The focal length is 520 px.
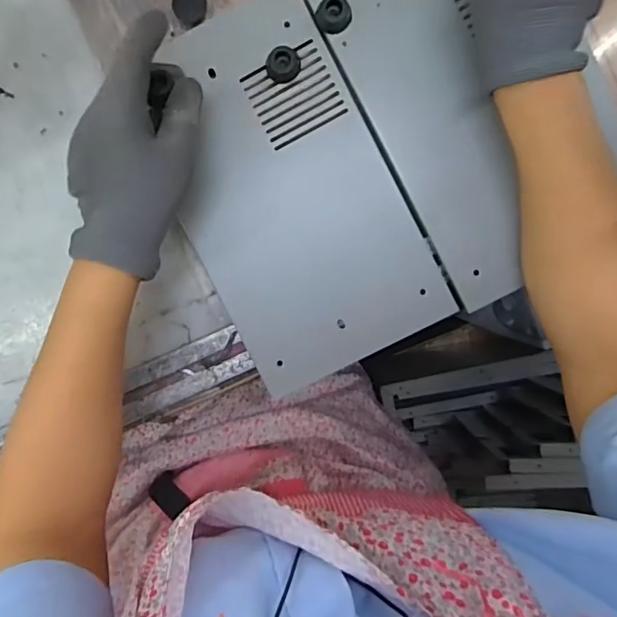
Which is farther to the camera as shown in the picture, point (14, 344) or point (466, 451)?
point (466, 451)

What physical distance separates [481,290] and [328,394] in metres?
0.19

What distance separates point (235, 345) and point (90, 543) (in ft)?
0.56

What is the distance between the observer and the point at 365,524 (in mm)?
276

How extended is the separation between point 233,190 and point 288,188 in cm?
4.1

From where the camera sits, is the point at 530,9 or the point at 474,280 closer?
the point at 530,9

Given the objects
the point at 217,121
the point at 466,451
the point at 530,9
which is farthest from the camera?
the point at 466,451

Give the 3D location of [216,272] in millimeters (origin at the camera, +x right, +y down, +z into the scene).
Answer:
(-70, -27, 388)

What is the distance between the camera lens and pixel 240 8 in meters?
0.38

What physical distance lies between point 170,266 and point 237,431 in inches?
6.66

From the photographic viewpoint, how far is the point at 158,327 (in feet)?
1.35

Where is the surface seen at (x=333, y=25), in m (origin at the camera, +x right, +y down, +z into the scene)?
(0.017, -0.198, 0.365)

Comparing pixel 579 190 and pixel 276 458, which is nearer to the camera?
pixel 579 190

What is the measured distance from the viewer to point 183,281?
40.7cm

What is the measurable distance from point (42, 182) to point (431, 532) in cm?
36.9

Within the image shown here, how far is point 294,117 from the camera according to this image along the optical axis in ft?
1.25

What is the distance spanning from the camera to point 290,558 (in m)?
0.26

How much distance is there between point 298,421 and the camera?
1.557 feet

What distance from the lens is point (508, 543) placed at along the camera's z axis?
28.3cm

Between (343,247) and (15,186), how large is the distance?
265 millimetres

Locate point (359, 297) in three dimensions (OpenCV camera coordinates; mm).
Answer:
(37, -9, 397)

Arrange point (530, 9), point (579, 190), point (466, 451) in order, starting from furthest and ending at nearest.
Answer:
1. point (466, 451)
2. point (579, 190)
3. point (530, 9)

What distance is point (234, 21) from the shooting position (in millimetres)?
382
